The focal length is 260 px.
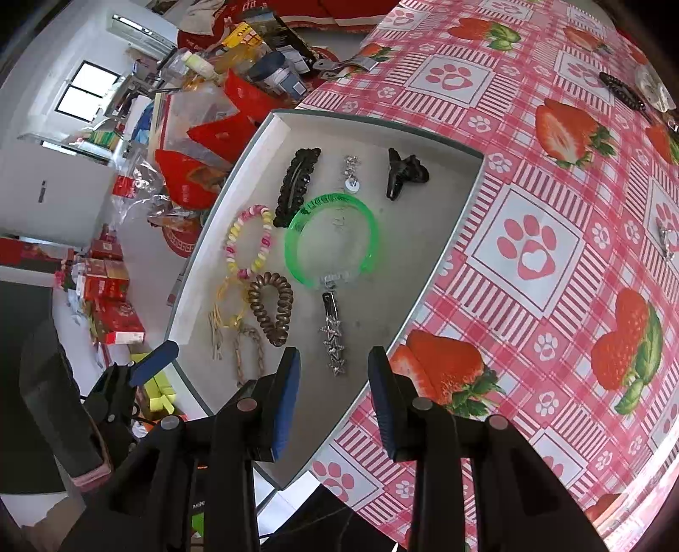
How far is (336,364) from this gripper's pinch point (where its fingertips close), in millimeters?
61

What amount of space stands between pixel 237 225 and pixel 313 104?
162 mm

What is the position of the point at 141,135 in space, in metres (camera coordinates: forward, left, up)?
(0.512, 0.563, 0.455)

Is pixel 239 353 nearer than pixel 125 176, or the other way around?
pixel 239 353

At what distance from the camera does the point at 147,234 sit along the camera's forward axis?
1.533 m

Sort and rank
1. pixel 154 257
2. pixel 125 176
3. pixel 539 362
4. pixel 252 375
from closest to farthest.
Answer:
pixel 539 362 → pixel 252 375 → pixel 125 176 → pixel 154 257

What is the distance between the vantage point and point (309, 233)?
0.693 feet

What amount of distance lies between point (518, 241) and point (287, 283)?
0.581 ft

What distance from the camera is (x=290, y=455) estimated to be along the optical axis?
19.5cm

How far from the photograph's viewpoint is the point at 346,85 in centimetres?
22.4

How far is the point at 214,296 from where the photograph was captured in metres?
0.261

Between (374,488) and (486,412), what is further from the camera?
(374,488)

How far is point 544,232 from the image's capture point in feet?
0.433

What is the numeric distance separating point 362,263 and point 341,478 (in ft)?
0.592

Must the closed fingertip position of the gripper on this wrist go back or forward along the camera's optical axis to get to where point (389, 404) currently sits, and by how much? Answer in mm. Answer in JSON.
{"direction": "back", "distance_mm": 50}

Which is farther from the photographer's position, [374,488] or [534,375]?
[374,488]

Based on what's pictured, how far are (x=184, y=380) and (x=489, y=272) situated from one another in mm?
293

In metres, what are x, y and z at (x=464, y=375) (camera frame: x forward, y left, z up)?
(0.152, -0.088, -0.057)

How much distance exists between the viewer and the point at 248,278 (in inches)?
9.19

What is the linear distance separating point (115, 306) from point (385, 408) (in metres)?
2.162

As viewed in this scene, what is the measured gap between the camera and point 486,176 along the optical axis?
154 mm

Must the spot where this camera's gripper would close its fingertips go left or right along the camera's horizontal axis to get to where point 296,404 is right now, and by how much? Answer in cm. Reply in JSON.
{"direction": "left", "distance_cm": 3.2}

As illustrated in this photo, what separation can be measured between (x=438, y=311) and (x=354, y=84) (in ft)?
0.812

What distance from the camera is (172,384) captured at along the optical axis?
120.5 centimetres

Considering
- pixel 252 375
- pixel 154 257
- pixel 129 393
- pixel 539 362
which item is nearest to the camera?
pixel 539 362

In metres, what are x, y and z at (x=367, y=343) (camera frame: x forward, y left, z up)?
(0.181, -0.024, -0.038)

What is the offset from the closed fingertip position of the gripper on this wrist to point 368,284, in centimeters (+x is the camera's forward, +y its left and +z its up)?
(5.5, -2.5, 4.0)
